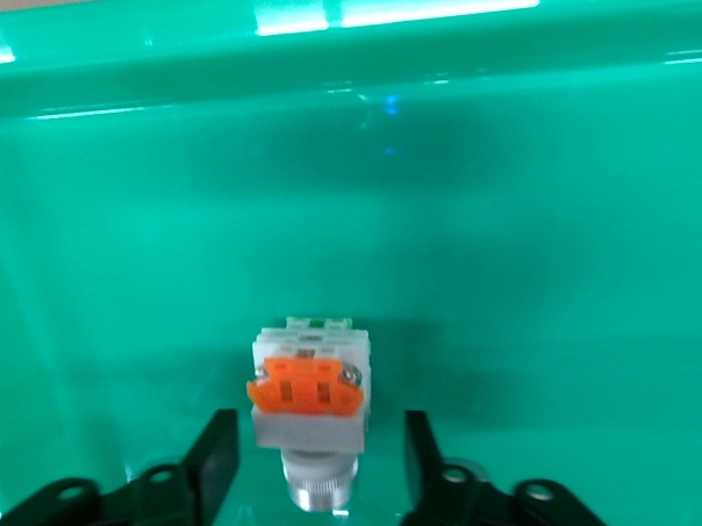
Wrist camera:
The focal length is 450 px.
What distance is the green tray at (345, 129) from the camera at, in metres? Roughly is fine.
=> About 0.14 m.
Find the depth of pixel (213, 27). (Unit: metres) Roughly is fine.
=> Maybe 0.12 m.
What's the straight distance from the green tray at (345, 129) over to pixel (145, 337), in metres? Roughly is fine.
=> Straight line: 0.11 m.
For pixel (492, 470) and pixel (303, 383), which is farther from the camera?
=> Pixel (492, 470) is more distant.
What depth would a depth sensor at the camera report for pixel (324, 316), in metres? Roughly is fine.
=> 0.16 m from the camera.
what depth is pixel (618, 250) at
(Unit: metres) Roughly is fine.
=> Roughly 0.14 m from the viewpoint.
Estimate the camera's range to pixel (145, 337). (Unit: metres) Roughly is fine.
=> About 0.17 m.
